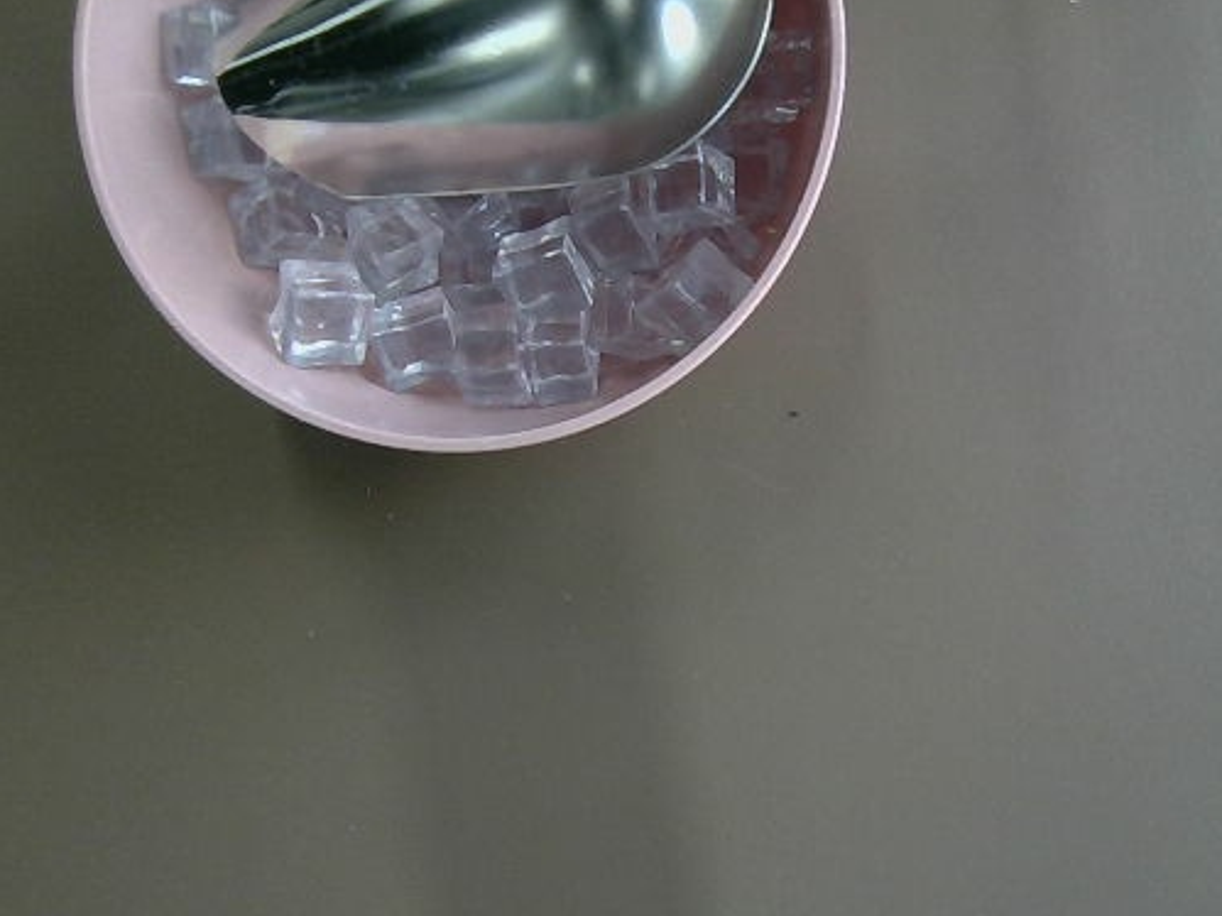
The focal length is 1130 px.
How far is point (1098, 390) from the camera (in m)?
0.378
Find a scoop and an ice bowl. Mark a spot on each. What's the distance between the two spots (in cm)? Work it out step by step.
Scoop: at (410, 67), depth ≈ 28.7 cm
Ice bowl: at (165, 214), depth ≈ 31.0 cm
Gap in the image plane ≈ 8.1 cm
Depth gap = 31.0 - 28.7 = 2.3 cm
Distance = √(gap in the image plane² + depth gap²) = √(8.1² + 2.3²) = 8.4 cm
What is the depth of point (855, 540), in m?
0.383
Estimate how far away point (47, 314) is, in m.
0.393
